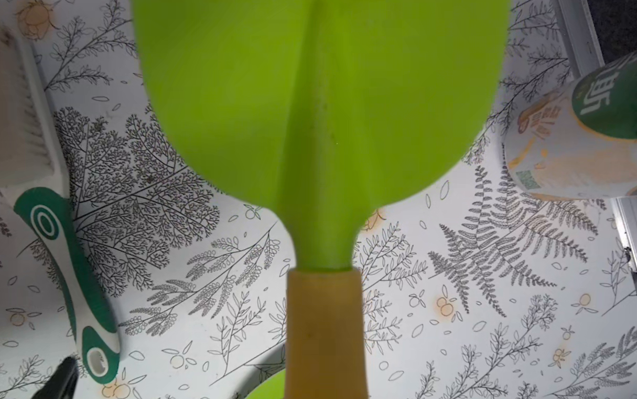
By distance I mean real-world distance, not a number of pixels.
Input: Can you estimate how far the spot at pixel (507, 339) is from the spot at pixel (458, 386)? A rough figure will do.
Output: 46 mm.
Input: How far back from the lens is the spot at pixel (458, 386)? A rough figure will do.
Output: 233 mm.
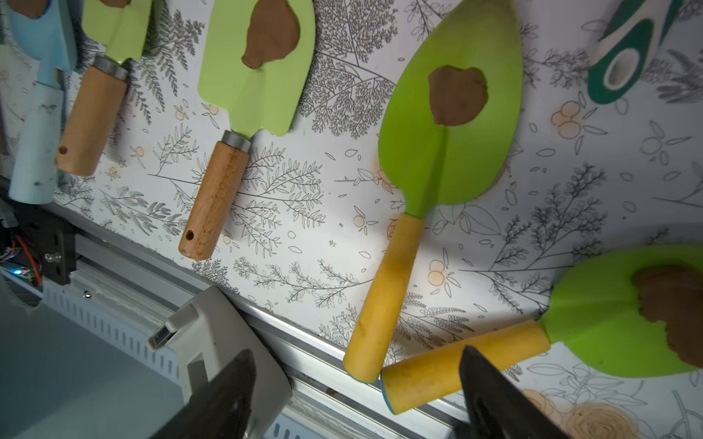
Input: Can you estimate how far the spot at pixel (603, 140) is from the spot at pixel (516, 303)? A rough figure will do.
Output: 95 mm.
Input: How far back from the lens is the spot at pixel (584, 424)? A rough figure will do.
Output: 157 mm.
